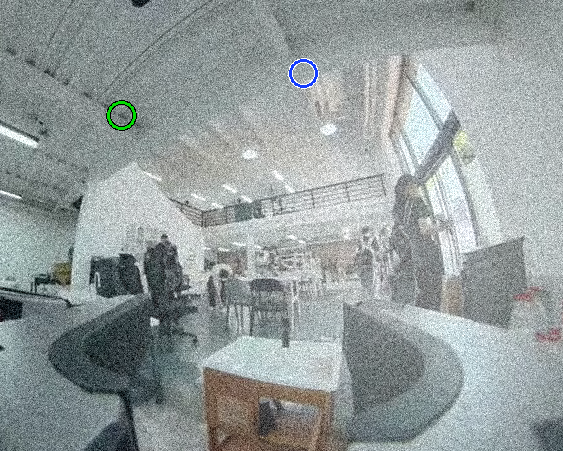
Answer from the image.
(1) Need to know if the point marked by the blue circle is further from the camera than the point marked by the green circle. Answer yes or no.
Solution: No
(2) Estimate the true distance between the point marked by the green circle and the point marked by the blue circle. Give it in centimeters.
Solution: 195
